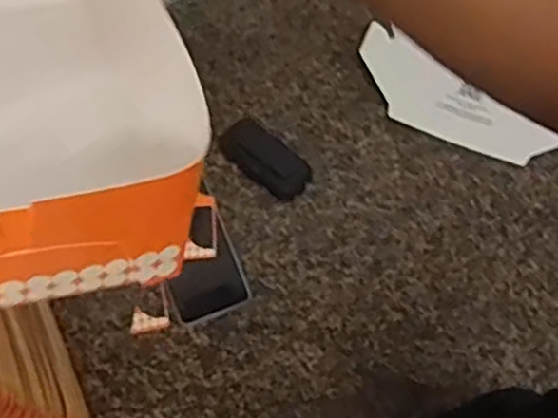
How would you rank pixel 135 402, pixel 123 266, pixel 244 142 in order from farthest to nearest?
1. pixel 244 142
2. pixel 135 402
3. pixel 123 266

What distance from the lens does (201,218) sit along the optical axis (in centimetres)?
78.5

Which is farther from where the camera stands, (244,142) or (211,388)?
(244,142)

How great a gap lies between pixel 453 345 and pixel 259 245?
0.231 metres

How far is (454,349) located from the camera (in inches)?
29.57

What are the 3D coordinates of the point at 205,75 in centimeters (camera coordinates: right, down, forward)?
(-8.6, -15.9, 85.5)

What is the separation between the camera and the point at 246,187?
0.810m

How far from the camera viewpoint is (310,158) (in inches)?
32.39

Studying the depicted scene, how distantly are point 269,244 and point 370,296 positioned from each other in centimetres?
12.2

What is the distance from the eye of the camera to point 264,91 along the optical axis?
0.851 m

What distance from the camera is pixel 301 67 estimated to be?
2.827 feet

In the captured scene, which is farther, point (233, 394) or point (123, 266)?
point (233, 394)

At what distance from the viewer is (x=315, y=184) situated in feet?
2.665

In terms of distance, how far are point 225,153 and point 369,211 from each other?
0.175 metres

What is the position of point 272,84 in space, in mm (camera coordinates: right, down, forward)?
(-7, -150, 856)

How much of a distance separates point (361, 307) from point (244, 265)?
5.19 inches

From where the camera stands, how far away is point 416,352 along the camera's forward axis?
75.1 cm

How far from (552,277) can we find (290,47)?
16.01 inches

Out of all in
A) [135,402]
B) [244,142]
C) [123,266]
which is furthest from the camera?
[244,142]

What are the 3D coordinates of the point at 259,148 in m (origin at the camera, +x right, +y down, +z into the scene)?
(-0.022, -0.069, 0.816)

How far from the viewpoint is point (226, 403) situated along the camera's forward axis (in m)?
0.732

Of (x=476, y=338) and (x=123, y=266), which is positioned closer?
(x=123, y=266)

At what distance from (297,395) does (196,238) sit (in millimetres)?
193
